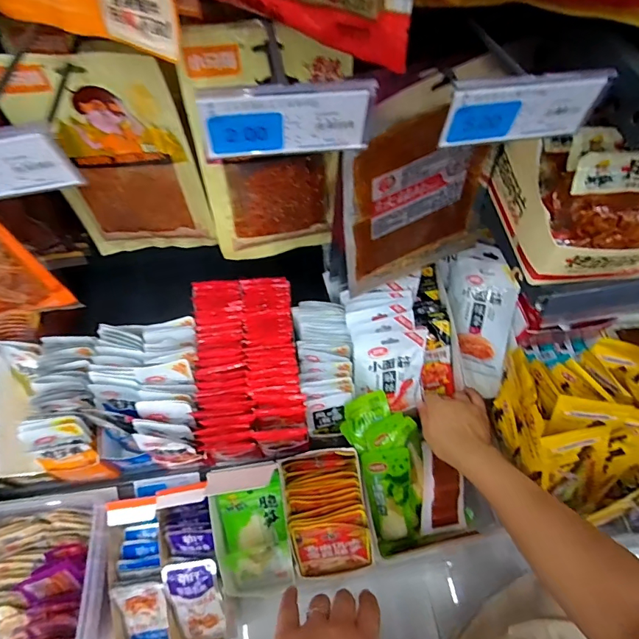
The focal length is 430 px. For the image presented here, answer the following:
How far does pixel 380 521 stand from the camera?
0.606 m

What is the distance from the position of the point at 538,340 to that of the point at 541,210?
35.8 centimetres

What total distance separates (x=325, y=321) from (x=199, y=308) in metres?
0.186

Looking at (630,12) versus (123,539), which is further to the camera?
(123,539)

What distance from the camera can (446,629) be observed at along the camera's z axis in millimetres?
667

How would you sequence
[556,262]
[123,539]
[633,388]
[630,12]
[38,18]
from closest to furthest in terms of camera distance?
[630,12] < [38,18] < [556,262] < [633,388] < [123,539]

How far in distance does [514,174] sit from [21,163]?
419 millimetres

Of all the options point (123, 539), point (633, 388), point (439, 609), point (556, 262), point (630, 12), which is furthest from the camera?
point (439, 609)

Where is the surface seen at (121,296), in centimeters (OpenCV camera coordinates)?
(-35.1, -4.1, 76.5)

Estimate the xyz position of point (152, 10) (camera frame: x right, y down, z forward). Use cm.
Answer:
(-11.1, -20.4, 28.5)

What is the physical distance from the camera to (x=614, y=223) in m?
0.374

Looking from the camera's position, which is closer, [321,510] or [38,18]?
[38,18]

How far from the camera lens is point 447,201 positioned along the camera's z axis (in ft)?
1.622

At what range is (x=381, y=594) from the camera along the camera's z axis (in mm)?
703

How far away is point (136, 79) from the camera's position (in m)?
0.393

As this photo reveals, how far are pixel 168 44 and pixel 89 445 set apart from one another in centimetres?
48.1

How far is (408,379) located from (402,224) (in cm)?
23.6

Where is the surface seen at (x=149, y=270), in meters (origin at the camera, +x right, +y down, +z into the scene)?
(-0.307, -0.088, 0.777)

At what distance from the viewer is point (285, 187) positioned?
491 mm

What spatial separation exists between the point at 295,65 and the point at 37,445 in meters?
0.531

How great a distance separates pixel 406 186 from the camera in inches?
17.26

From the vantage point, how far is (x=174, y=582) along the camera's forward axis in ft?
1.791

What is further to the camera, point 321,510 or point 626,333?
point 626,333
